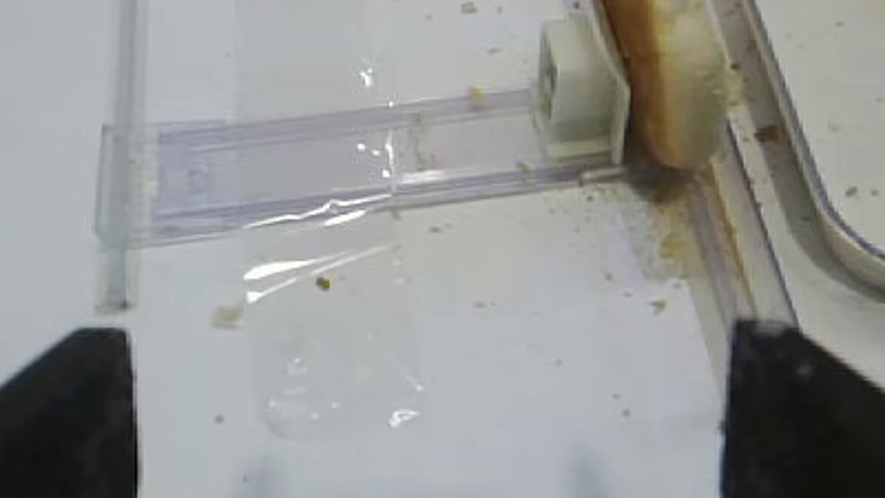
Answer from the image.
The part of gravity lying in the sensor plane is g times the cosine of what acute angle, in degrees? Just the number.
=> 62
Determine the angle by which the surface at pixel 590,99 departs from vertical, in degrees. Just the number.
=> 0
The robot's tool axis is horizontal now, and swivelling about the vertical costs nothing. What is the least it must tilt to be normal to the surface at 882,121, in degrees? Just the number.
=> 90
